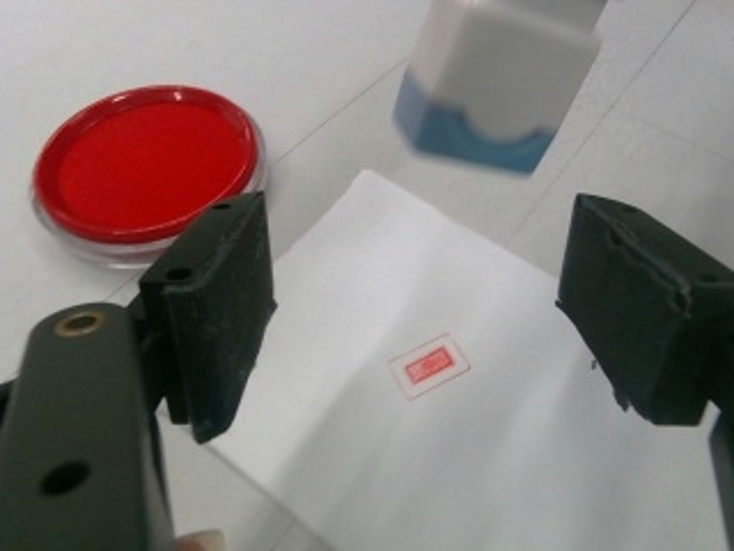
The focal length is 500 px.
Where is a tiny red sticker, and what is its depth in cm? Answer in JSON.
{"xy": [430, 363], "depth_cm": 14.9}
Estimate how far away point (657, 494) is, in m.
0.131
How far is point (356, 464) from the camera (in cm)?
13.2
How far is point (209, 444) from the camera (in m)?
0.134
